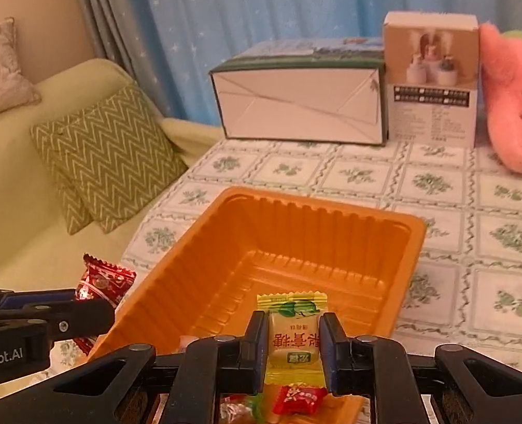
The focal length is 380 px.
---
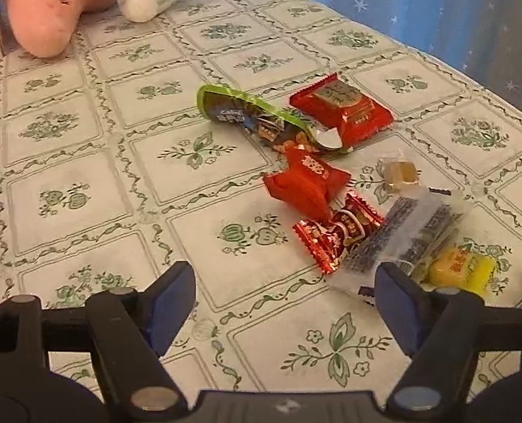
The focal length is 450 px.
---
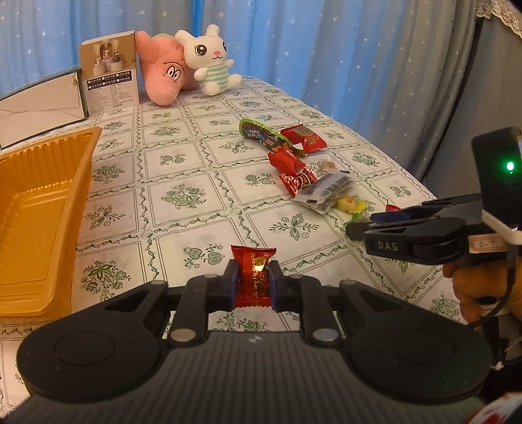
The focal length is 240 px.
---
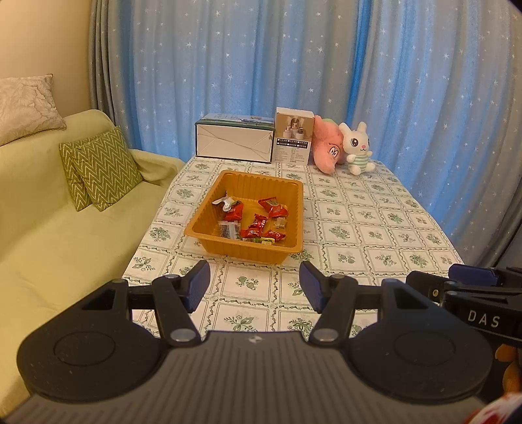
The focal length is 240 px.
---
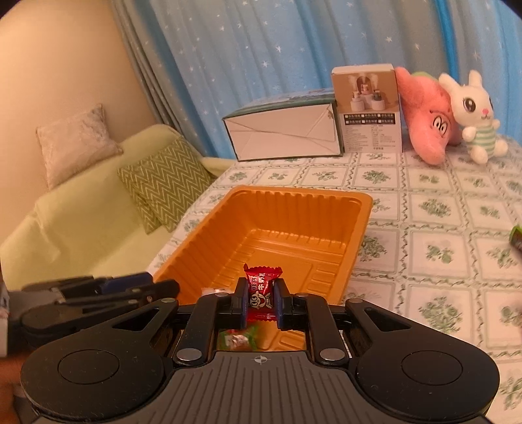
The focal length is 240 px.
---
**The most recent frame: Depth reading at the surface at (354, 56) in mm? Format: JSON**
{"estimate_mm": 588}

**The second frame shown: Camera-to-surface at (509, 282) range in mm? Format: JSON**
{"estimate_mm": 233}

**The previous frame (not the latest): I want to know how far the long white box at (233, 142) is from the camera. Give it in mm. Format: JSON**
{"estimate_mm": 826}

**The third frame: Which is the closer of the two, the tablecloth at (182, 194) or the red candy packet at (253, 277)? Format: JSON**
{"estimate": "red candy packet"}

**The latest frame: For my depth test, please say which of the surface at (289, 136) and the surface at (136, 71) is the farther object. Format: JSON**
{"estimate": "surface at (136, 71)"}

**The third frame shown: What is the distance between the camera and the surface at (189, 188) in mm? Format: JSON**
{"estimate_mm": 295}

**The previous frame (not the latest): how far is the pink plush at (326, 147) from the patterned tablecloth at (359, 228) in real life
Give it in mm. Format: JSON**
{"estimate_mm": 372}

